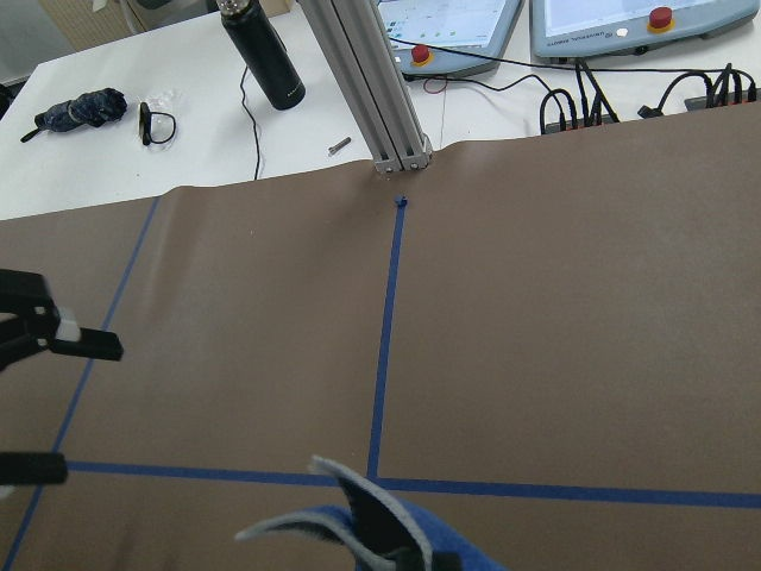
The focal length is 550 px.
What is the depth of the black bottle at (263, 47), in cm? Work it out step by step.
Real size: about 7.0 cm
Edges: (244, 59), (279, 39)
Apparent size = sqrt((279 - 244)^2 + (59 - 39)^2) = 40 px
Depth = focal length * real size / apparent size = 550 * 7.0 / 40 = 96.2 cm
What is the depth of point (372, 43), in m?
0.53
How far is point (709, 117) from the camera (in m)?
0.58
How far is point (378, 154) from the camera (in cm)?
66.4
